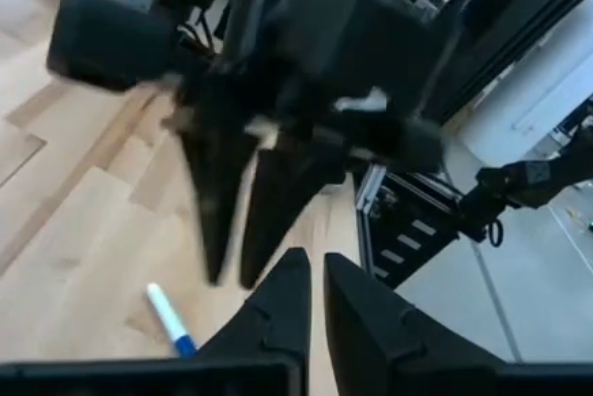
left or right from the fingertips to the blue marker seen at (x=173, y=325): Left
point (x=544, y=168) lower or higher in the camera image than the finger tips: Higher
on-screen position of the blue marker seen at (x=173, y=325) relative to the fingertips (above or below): Below
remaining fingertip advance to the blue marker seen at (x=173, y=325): 182 mm
